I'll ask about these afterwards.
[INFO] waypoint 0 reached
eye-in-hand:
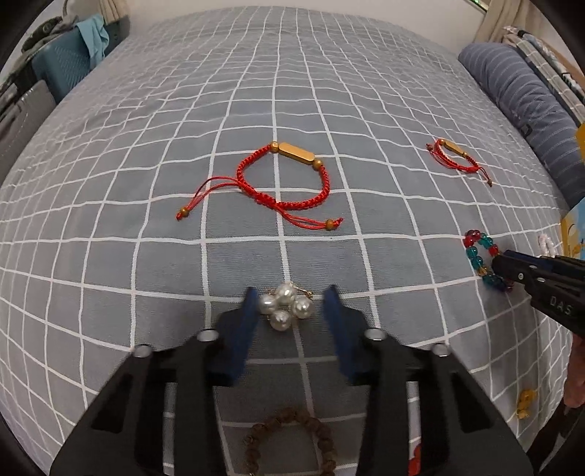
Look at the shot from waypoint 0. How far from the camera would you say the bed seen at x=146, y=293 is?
11.2 cm
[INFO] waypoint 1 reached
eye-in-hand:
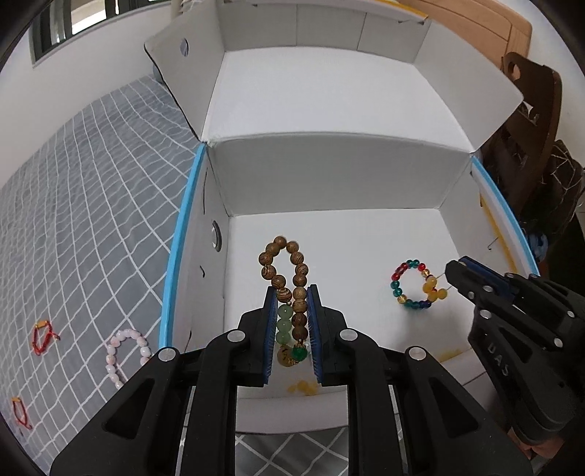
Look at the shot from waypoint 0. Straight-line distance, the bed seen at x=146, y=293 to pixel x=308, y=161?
14.3 cm
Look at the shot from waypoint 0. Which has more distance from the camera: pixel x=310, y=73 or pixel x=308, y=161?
pixel x=310, y=73
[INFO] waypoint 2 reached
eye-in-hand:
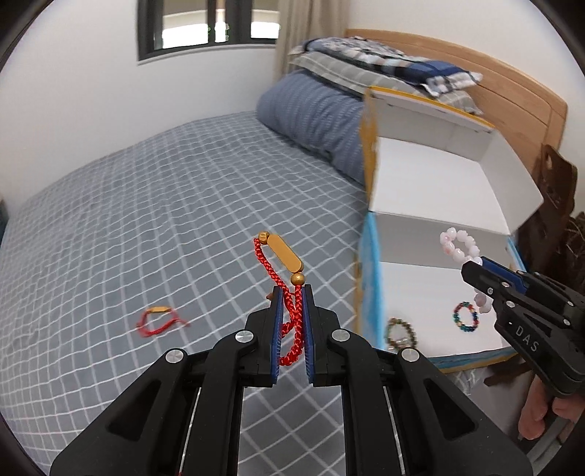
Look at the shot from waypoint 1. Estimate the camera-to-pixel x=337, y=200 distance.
27.9 cm
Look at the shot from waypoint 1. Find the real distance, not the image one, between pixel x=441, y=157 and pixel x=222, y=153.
25.4 cm
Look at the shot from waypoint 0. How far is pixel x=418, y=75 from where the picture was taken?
37.5 cm
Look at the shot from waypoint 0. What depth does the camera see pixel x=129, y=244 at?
12.5 cm
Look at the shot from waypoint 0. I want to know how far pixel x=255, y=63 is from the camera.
29.4 cm
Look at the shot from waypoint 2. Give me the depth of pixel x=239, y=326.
31.3 cm
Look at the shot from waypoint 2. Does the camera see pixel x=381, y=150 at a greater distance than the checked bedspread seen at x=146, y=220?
no
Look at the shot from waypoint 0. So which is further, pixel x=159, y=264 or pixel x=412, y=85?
pixel x=412, y=85
